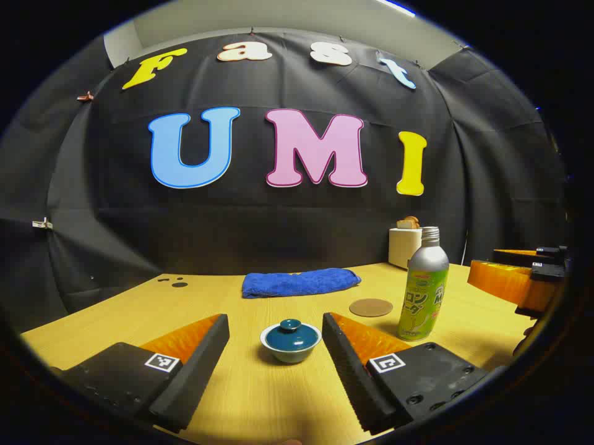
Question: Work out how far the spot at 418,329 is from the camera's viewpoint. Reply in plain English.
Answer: Along the camera's viewing axis, the spot at 418,329 is 8.2in out.

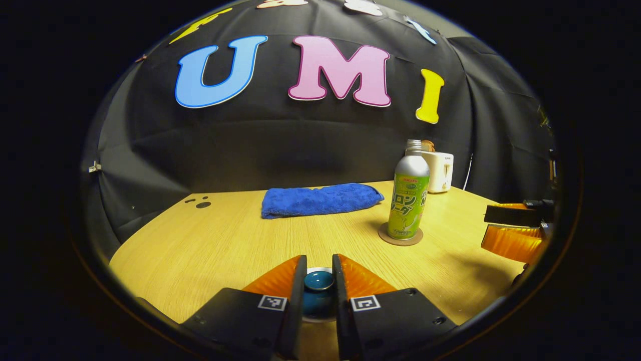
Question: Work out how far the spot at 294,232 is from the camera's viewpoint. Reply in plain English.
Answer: Along the camera's viewing axis, the spot at 294,232 is 12.6in out.

